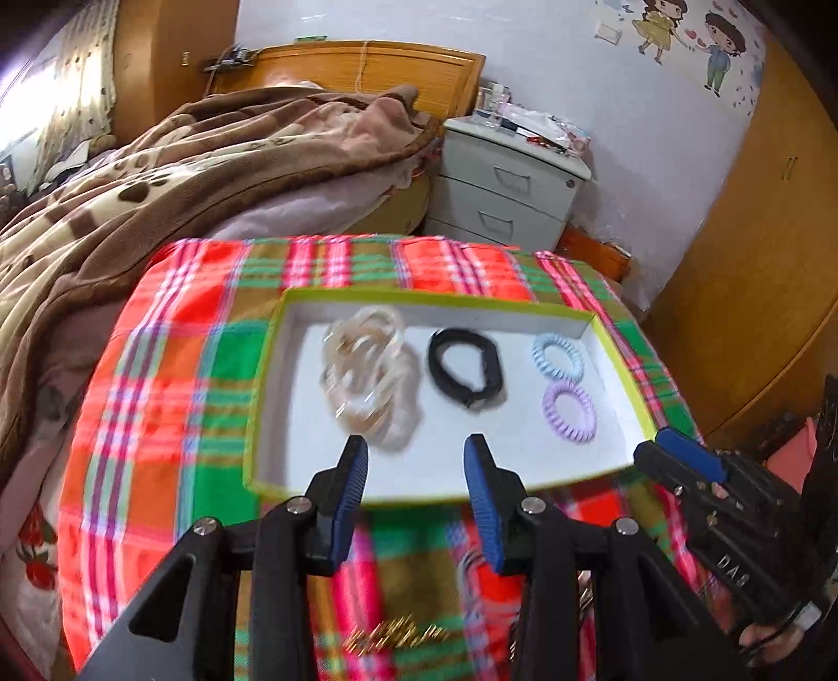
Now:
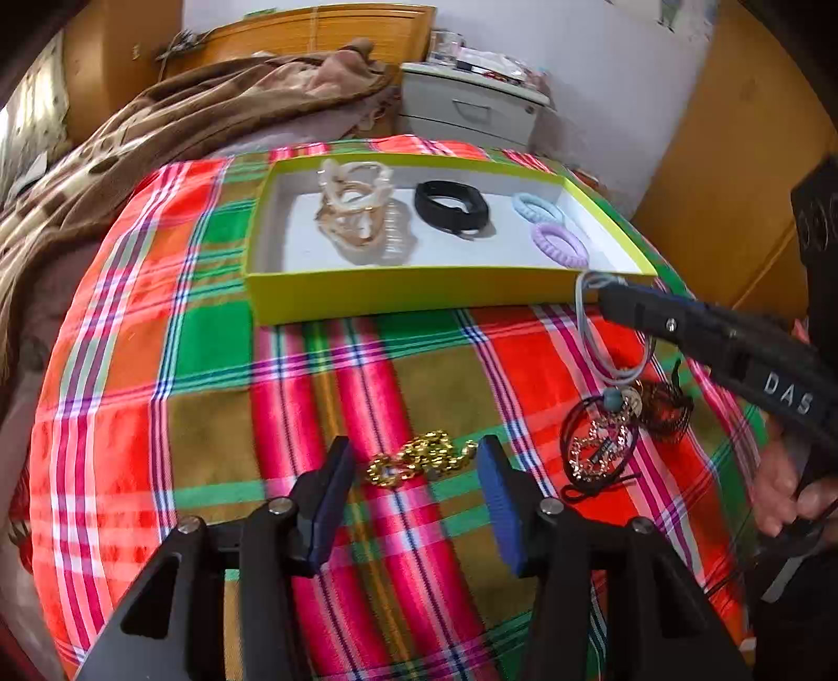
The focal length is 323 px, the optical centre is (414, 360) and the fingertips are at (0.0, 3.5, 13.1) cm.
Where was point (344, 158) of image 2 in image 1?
[359, 292]
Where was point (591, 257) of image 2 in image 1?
[599, 424]
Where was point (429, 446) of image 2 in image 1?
[399, 627]
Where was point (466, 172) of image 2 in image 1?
[489, 312]
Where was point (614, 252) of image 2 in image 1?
[624, 411]
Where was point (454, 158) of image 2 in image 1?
[478, 292]
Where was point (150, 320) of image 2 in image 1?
[163, 461]
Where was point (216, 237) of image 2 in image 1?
[225, 369]
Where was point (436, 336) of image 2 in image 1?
[422, 537]
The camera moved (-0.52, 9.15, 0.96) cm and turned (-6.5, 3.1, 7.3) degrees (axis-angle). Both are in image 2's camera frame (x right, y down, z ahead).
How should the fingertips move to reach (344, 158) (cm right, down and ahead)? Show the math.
Same point in image 1: (359, 292)
Lens distortion: too large to triangulate
Estimated depth ≈ 21.6 cm
Right of the camera ≈ -5.6 cm
Down from the camera ≈ -16.1 cm
Offset = (right, down, depth) − fingertips = (-5.6, -16.1, 21.6) − (0.0, 3.5, 13.1) = (-5.6, -19.6, 8.5) cm
Would closing now pinch that exact spot? no
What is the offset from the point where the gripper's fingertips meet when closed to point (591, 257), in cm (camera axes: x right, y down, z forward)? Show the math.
Same point in image 1: (599, 424)
Lens distortion: too large to triangulate
Estimated depth ≈ 23.8 cm
Right of the camera ≈ 15.2 cm
Down from the camera ≈ -8.9 cm
Offset = (right, down, depth) − fingertips = (15.2, -8.9, 23.8) − (0.0, 3.5, 13.1) = (15.2, -12.4, 10.7) cm
Would closing now pinch that exact spot? no
